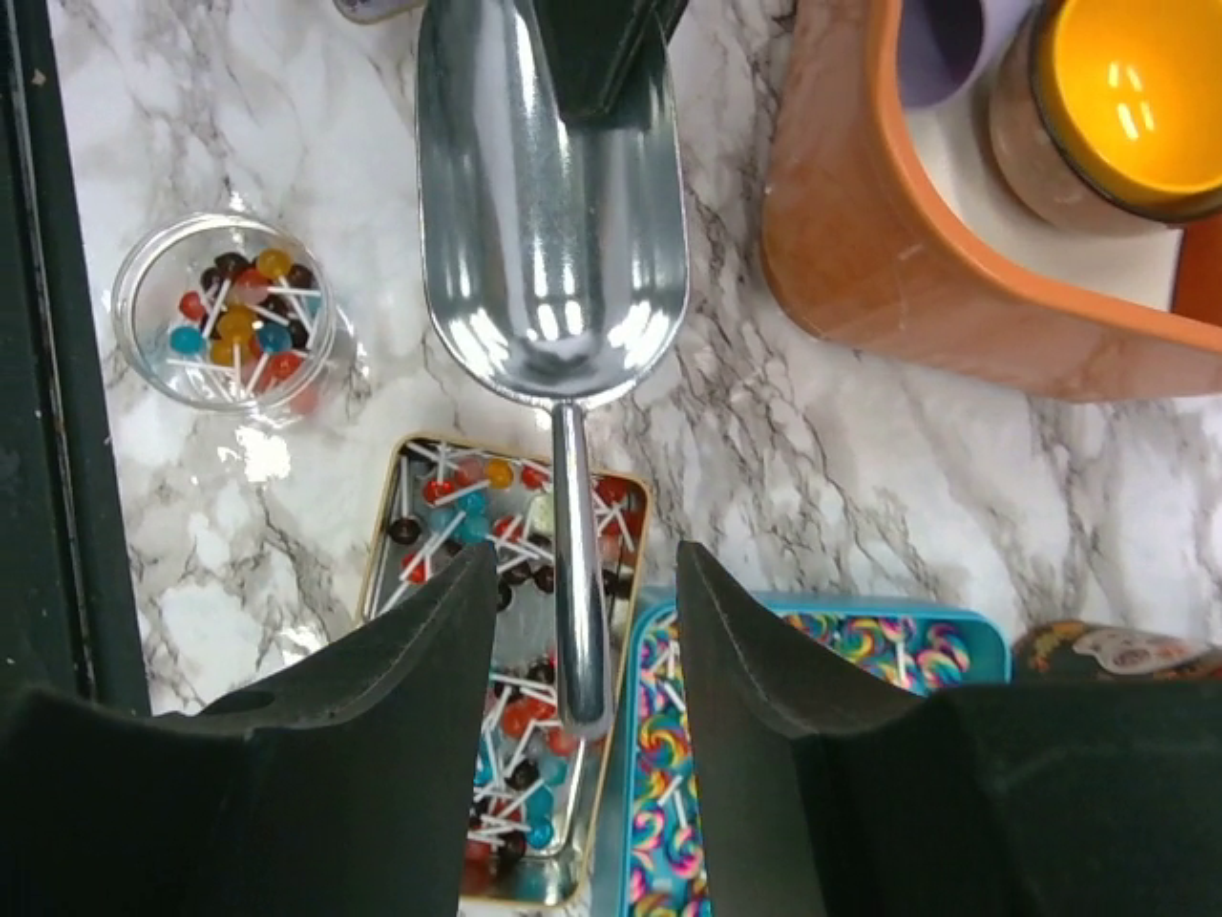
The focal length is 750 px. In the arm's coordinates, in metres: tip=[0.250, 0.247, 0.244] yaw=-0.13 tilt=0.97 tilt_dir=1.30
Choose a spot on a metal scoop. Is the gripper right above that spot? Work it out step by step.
Metal scoop: pixel (554, 230)
Where the gripper would land: (515, 542)
Offset right in the picture ≈ -0.005 m, after correcting for the viewing angle (in raw pixels, the point is right of the landing spot)
Offset up in the picture ≈ 0.073 m
Picture right, in the arm's axes = (cos(yaw), sin(yaw)) = (cos(-0.13), sin(-0.13)) = (0.992, -0.130)
Picture up, in the arm's axes = (-sin(yaw), cos(yaw)) = (0.130, 0.992)
Move = offset right * picture right + offset up * picture up = -0.005 * (0.992, -0.130) + 0.073 * (0.130, 0.992) = (0.005, 0.073) m
Goal = tip + move = (0.250, 0.247) + (0.005, 0.073) = (0.255, 0.320) m
Distance to move = sqrt(0.005^2 + 0.073^2) = 0.073 m
Lined up (within 0.02 m)? 0.073 >= 0.02, so no
